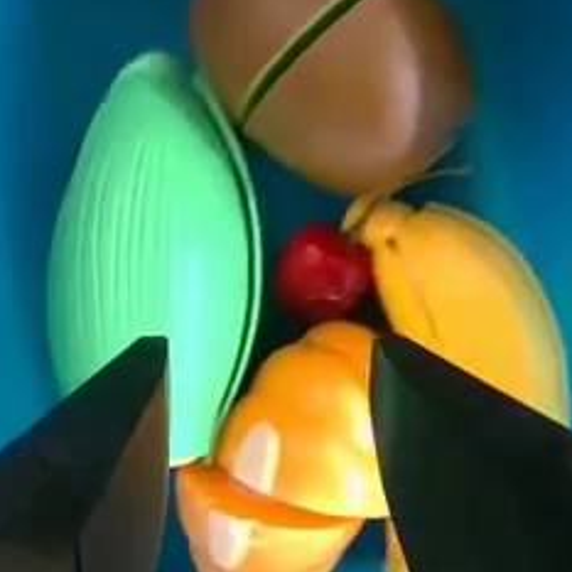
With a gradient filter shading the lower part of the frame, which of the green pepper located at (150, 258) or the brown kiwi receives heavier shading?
the green pepper
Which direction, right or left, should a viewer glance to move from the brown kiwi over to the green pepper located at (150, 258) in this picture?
left
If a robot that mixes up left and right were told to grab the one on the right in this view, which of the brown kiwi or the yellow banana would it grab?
the brown kiwi
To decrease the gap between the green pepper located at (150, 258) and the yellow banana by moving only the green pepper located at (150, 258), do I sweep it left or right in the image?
right
